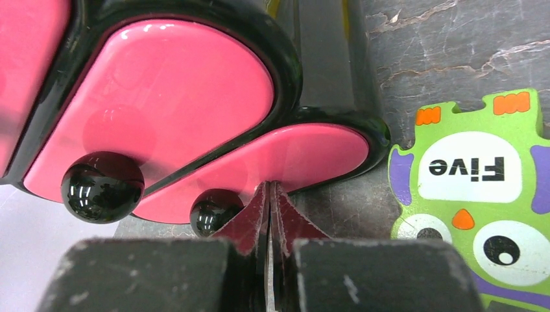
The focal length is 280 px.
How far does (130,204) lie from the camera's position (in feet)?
0.39

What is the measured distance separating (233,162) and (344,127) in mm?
49

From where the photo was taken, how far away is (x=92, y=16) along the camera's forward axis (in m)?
0.06

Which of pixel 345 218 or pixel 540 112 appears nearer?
pixel 540 112

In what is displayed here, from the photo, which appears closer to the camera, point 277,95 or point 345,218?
point 277,95

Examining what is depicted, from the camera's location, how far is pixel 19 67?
0.07m

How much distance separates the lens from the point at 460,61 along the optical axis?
0.12m

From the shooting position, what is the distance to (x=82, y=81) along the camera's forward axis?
0.08 meters

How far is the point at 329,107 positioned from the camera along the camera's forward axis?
3.90 inches

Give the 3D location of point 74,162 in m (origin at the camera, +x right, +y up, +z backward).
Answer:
(-0.082, -0.002, -0.115)

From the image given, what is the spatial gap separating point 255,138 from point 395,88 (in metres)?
0.08

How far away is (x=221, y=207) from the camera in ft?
0.48

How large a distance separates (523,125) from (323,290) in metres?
0.09

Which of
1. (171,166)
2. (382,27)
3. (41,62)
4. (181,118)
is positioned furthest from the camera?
(382,27)

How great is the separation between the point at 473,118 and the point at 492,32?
0.05m

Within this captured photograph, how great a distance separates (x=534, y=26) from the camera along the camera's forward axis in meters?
0.11

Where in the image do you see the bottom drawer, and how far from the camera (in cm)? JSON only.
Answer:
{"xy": [318, 153], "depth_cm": 11.6}

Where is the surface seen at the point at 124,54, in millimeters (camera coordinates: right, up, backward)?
(-38, 26, -71)
